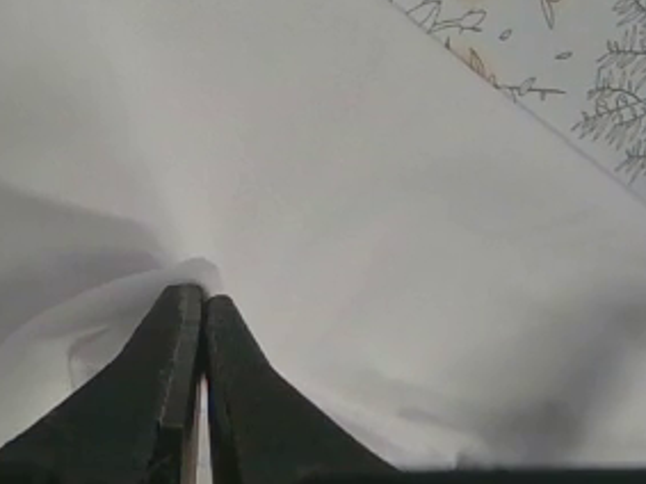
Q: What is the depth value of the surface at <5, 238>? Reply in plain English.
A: Its depth is about 6.4 inches.
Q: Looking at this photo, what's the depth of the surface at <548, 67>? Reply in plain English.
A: Maybe 9.5 inches.
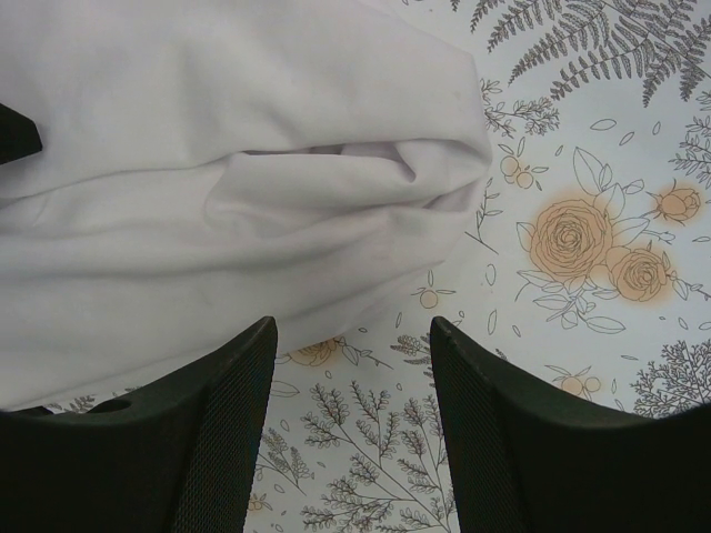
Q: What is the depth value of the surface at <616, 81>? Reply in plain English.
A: Its depth is about 8.2 inches.
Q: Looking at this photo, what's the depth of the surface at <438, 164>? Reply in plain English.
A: Maybe 7.4 inches.
